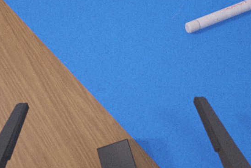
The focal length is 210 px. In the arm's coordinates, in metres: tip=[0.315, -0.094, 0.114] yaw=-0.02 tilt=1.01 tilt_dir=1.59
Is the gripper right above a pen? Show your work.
Pen: pixel (222, 14)
Spot straight below the gripper: (116, 113)
Gap right in the picture ≈ 0.098 m
Gap up in the picture ≈ 0.081 m
Picture right, in the arm's axes = (cos(yaw), sin(yaw)) = (cos(-0.02), sin(-0.02)) = (1.000, -0.020)
Picture up, in the arm's axes = (-sin(yaw), cos(yaw)) = (0.020, 1.000)
Move = gap right × picture right + gap up × picture up = 0.098 × (1.000, -0.020) + 0.081 × (0.020, 1.000) = (0.100, 0.079) m
Target = tip + move = (0.315, -0.094) + (0.100, 0.079) = (0.415, -0.015) m
Length of the move = √(0.100² + 0.079²) = 0.127 m
Lined up (within 0.02 m)? 0.127 ≥ 0.02, so no
